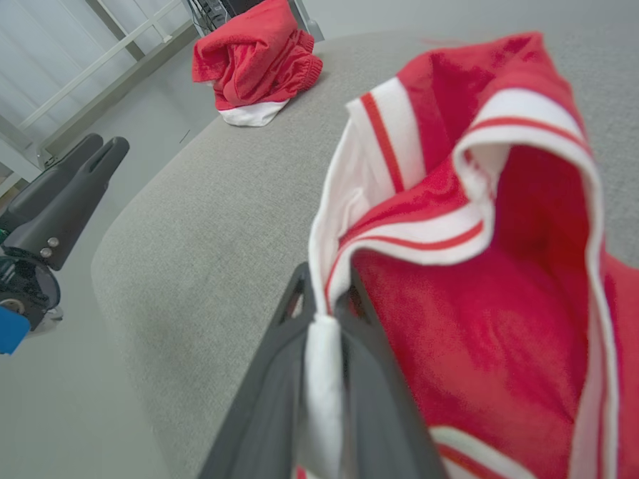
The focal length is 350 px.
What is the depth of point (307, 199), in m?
0.287
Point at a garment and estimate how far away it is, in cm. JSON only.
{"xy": [253, 58], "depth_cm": 36.1}
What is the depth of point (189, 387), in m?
0.246
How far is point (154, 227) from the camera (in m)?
0.385
